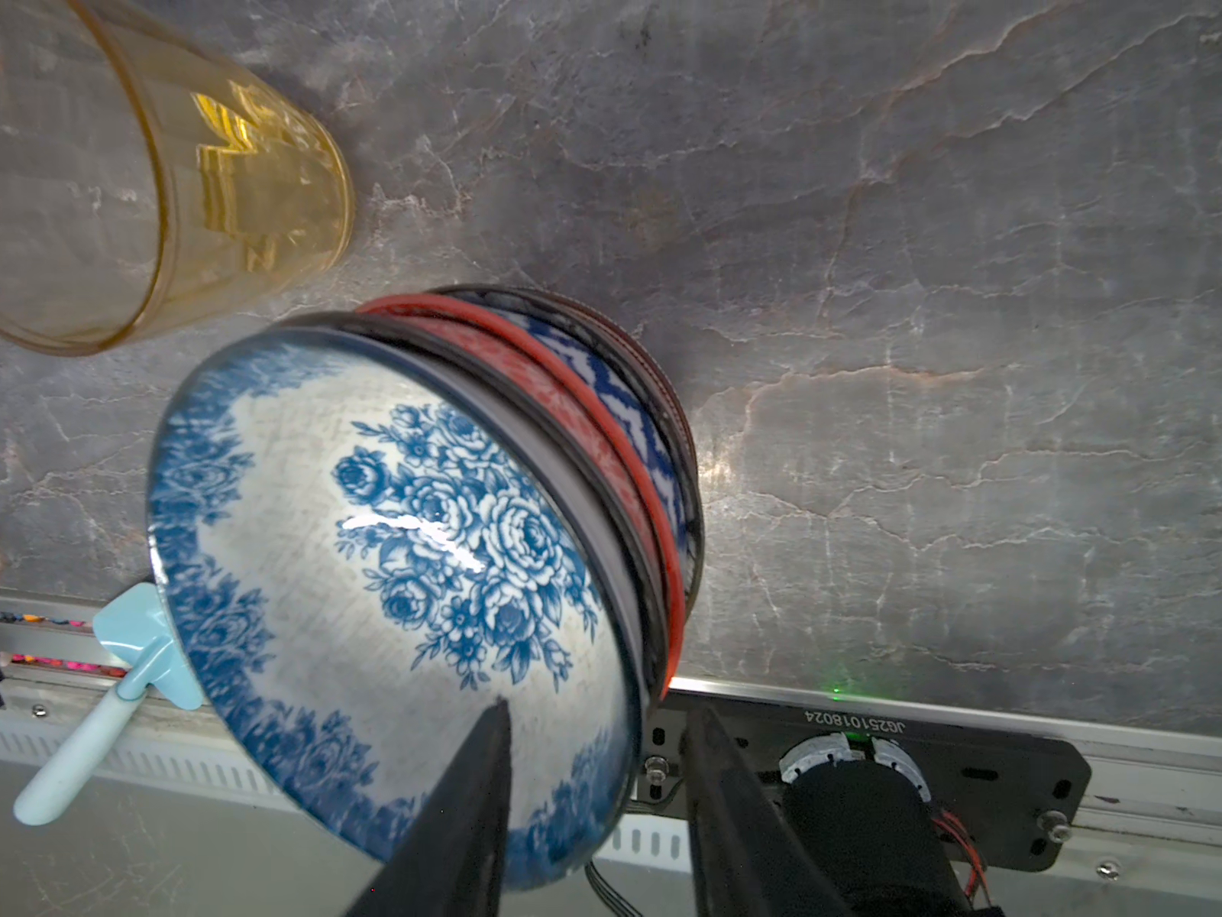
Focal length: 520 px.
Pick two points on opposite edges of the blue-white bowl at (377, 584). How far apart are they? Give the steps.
Actual size: about 11.3 cm
Edge pixels: (213, 357), (568, 869)
Size in the image = sqrt((568 - 213)^2 + (869 - 357)^2) = 623 px
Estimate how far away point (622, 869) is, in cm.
29.8
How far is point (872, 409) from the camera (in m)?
0.20
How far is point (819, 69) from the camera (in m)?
0.16
